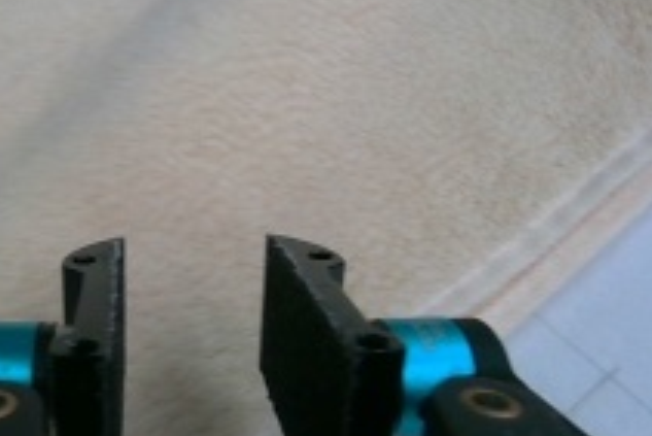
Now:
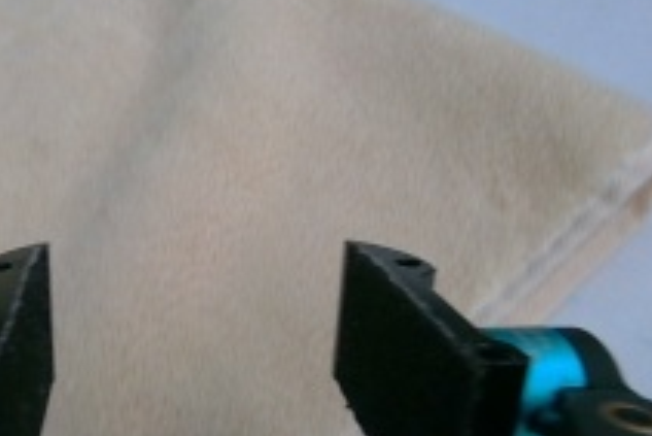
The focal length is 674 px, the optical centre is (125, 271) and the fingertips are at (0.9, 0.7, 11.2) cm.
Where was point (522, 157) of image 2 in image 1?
out of view
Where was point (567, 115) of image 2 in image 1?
out of view
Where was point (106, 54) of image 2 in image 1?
out of view
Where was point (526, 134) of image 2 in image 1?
out of view
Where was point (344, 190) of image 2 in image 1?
[458, 30]
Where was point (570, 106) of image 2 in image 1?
out of view
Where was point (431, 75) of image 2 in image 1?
out of view
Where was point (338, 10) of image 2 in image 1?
out of view
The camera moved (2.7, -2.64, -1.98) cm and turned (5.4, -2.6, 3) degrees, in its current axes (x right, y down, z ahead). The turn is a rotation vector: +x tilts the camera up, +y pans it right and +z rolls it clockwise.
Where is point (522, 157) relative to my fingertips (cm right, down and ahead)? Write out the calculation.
In image 1: out of view, so can't triangulate
Estimated depth ~ 17.9 cm
Right of the camera = (x - centre x) * depth / focal length = (522 - 125) * 17.9 / 674 = 10.5 cm
Down from the camera = (y - centre y) * depth / focal length = (157 - 271) * 17.9 / 674 = -3.0 cm
Offset = (right, down, depth) - fingertips = (10.5, -3.0, 17.9) - (0.9, 0.7, 11.2) = (9.6, -3.7, 6.7) cm
Would the fingertips close on that exact spot? no
